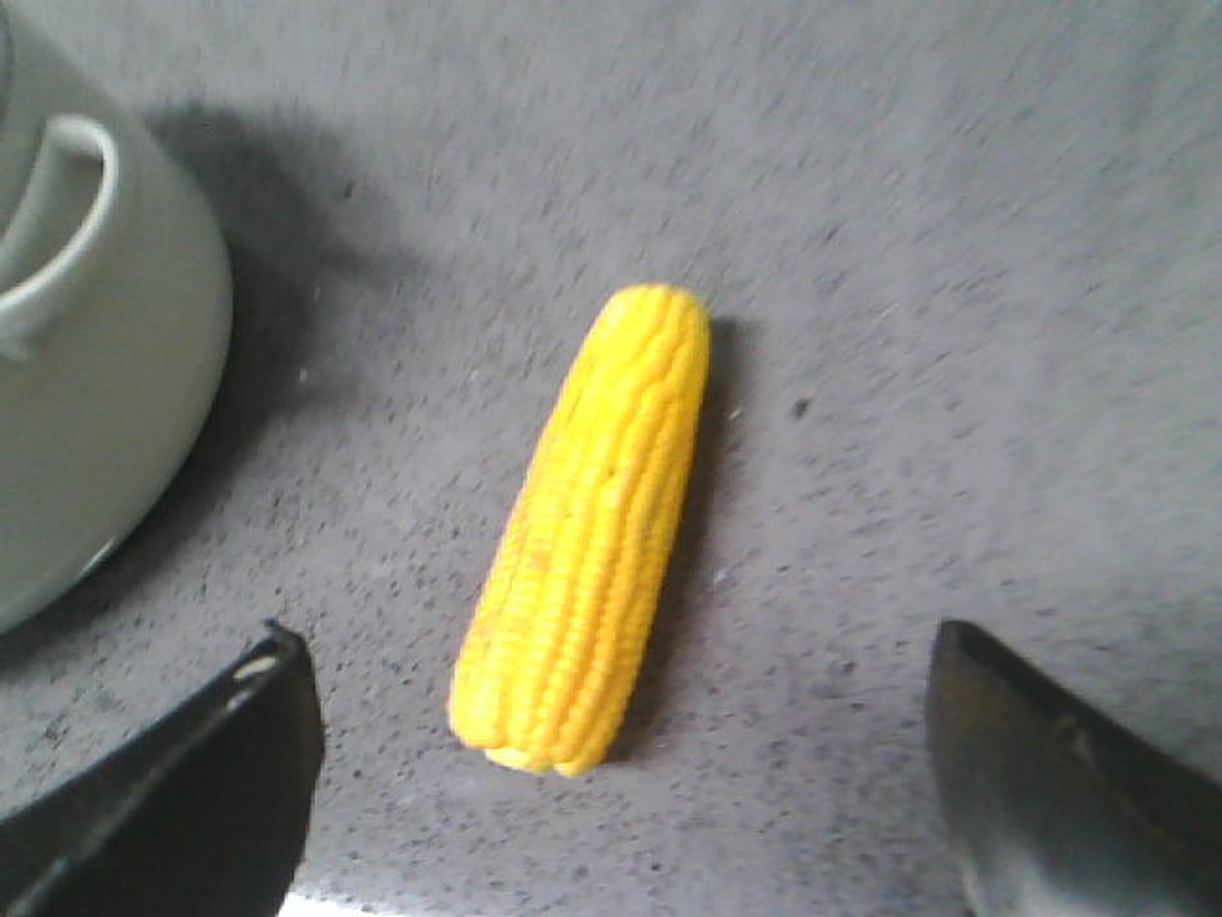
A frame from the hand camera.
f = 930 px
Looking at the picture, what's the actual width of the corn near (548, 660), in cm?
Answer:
5 cm.
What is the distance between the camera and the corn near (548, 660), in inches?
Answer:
10 in.
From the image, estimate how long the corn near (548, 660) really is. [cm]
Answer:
15 cm.
